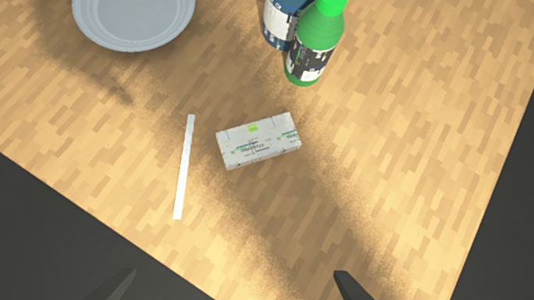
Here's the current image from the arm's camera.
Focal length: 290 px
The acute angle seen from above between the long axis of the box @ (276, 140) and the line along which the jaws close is 19°.
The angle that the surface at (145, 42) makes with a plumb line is 64°.
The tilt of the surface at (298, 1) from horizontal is 90°.
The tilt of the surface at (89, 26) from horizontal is 29°.
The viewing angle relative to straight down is 19°.
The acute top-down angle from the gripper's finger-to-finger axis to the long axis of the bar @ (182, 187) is 86°.
